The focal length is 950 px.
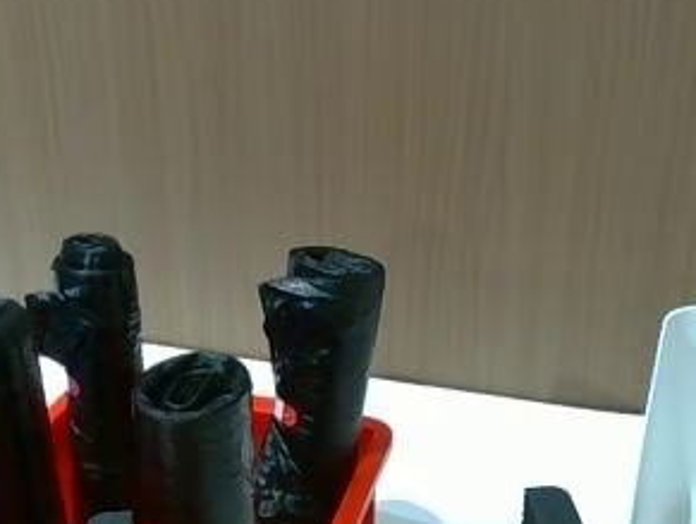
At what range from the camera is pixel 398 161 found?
0.598m

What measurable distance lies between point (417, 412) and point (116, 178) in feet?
0.871

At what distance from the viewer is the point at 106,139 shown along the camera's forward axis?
652 mm

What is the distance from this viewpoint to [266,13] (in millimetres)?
584

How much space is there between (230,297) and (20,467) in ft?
0.997

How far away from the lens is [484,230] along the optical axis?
0.600 meters

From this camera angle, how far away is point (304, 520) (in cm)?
44.4

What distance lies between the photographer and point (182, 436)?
0.311m

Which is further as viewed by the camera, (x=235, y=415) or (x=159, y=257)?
(x=159, y=257)

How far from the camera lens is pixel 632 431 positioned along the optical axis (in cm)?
59.8

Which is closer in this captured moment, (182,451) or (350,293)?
(182,451)

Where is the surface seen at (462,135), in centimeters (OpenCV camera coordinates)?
(7.0, -7.8, 57.9)

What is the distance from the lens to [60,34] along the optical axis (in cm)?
63.1

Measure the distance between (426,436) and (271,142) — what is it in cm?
21.4

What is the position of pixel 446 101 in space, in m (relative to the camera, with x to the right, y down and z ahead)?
(0.059, -0.098, 0.574)

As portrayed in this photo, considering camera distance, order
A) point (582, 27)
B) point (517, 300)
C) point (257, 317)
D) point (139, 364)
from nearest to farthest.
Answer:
point (139, 364), point (582, 27), point (517, 300), point (257, 317)

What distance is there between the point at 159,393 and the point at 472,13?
1.061 ft

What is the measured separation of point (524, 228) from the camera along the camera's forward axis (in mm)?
591

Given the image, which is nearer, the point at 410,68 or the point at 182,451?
the point at 182,451

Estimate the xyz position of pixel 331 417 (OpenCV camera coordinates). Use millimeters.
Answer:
(-8, 71, 432)

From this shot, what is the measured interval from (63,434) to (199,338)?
0.717 ft

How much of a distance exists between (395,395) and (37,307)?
27.6 centimetres

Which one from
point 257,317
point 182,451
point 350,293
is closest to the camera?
point 182,451
